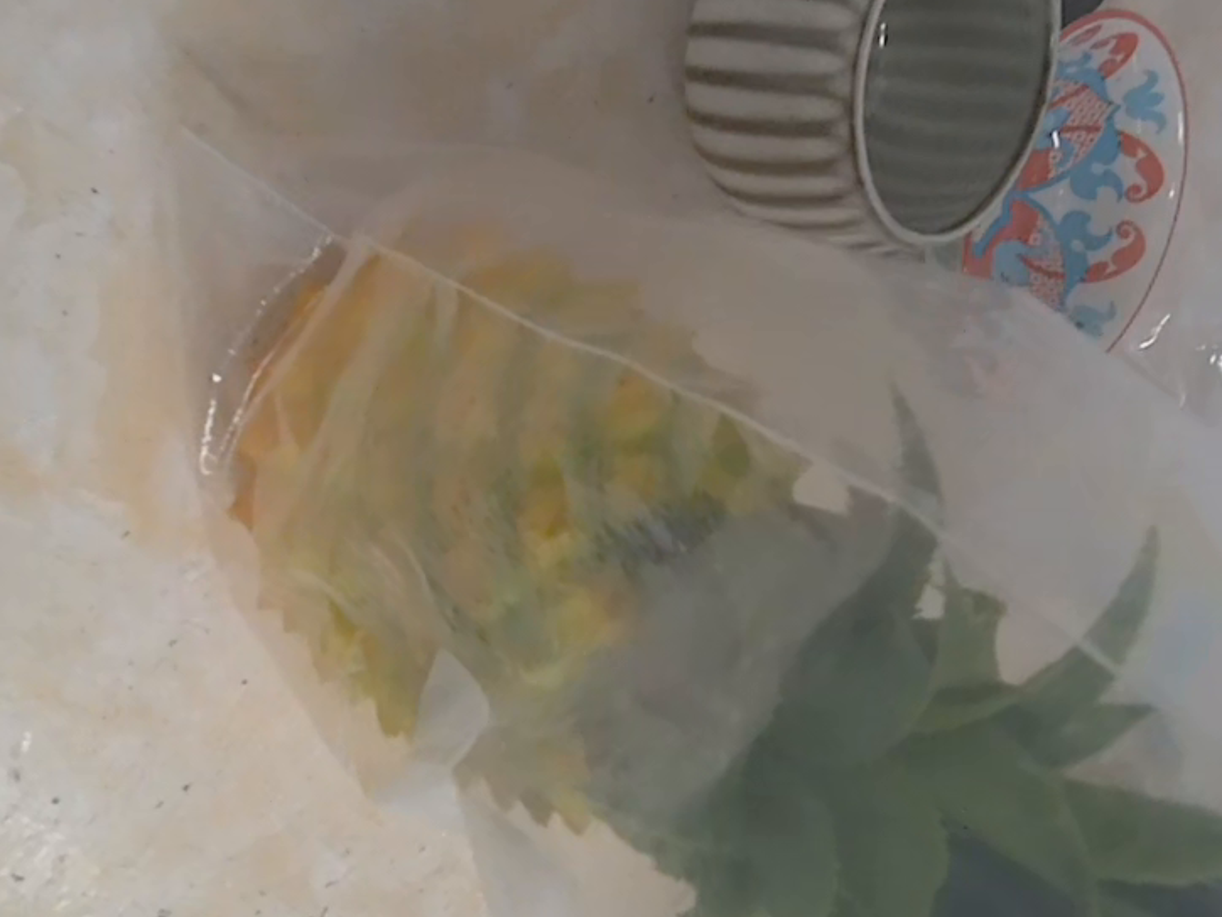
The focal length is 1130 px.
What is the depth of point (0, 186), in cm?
25.1
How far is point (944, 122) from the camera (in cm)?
32.6
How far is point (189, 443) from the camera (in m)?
0.294
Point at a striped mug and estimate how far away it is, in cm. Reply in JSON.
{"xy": [851, 63], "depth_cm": 28.2}
